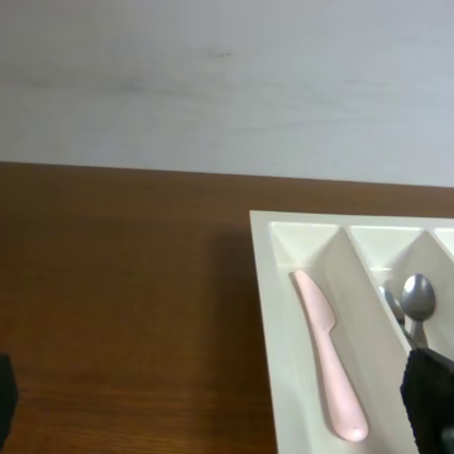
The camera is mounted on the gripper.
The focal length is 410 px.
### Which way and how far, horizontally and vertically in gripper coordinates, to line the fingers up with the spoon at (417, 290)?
right by 0.191 m and down by 0.148 m

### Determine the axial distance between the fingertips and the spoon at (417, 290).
0.246 m

